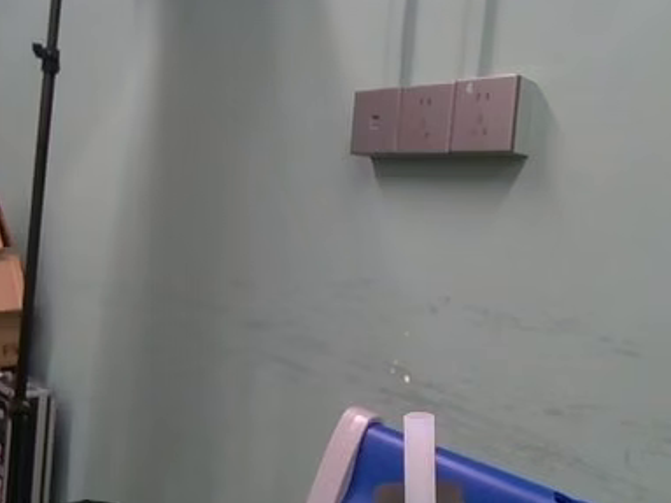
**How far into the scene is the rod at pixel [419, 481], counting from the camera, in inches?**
The camera sees the rod at pixel [419, 481] at a depth of 6.1 inches.

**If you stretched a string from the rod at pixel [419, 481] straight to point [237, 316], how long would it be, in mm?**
Straight-line distance, the rod at pixel [419, 481] to point [237, 316]: 1051 millimetres.

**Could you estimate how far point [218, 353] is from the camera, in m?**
Point [218, 353] has a depth from the camera of 1.226 metres.

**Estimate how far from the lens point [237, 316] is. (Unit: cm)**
The distance from the camera to point [237, 316] is 118.8 centimetres.

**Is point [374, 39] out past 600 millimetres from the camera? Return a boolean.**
True

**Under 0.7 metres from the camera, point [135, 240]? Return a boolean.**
False

